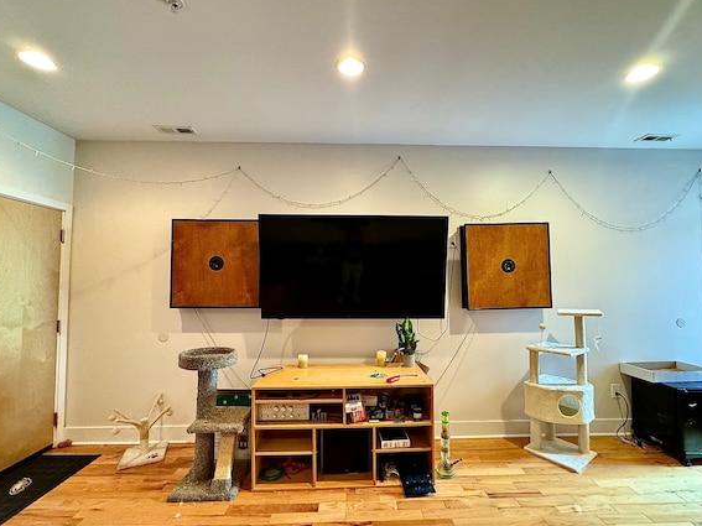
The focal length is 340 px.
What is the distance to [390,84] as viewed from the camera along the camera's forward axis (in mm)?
2036

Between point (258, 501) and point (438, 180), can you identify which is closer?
point (258, 501)

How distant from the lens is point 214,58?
6.01ft

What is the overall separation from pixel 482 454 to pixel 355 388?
3.91ft

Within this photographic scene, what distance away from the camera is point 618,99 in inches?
85.6

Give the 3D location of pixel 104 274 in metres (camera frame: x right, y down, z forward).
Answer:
(-1.98, 0.09, 2.82)

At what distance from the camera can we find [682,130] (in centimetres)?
259

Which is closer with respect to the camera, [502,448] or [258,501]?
[258,501]

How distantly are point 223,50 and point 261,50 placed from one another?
19cm

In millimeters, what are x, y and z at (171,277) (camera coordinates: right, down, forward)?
(-1397, 120, 2717)

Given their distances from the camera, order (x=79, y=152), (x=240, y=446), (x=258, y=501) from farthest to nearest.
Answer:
(x=79, y=152)
(x=240, y=446)
(x=258, y=501)

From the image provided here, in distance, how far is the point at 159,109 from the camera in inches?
93.0

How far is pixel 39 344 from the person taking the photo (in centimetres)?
258

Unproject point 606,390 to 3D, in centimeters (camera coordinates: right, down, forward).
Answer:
(216, 108, 281)

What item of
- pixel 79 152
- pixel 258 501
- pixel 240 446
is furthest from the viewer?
pixel 79 152

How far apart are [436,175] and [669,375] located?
2.35 metres

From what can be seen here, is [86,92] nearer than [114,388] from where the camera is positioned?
Yes

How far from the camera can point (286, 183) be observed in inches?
114

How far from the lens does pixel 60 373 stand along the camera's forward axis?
107 inches

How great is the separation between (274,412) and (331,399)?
37 centimetres

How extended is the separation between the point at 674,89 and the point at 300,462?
3406mm

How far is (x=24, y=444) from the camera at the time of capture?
8.08 feet

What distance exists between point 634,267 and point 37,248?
4746 millimetres
